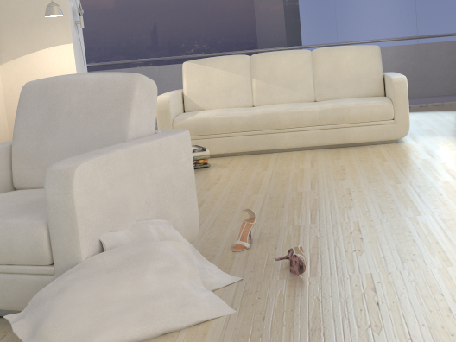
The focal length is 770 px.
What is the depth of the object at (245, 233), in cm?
359.4
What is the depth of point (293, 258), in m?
3.10
